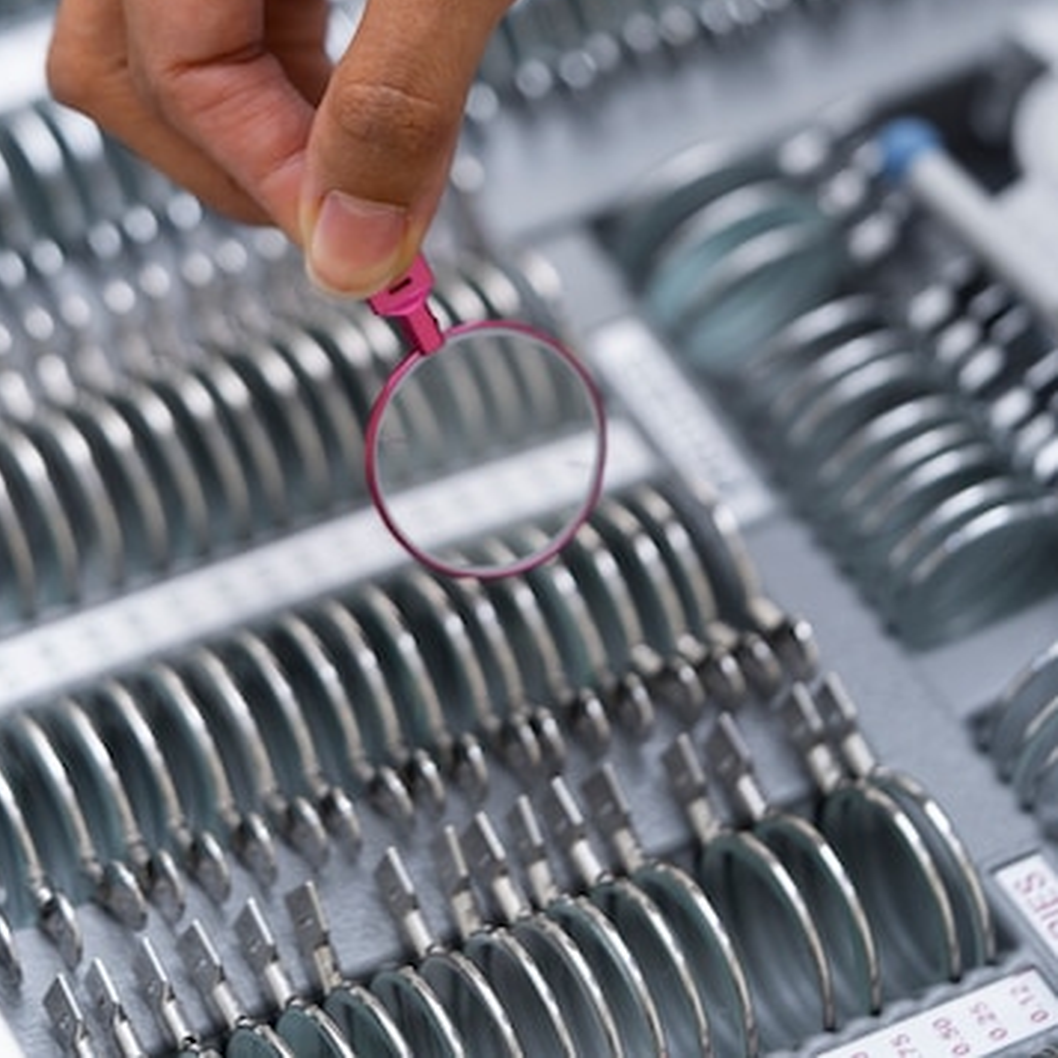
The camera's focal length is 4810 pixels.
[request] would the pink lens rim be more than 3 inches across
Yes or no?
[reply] no
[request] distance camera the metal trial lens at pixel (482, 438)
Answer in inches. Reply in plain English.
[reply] Close to 28.4 inches.
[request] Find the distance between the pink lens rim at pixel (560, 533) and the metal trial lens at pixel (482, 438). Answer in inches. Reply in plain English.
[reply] Looks like 0.9 inches.
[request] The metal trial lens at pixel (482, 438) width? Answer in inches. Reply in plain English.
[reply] 1.5 inches
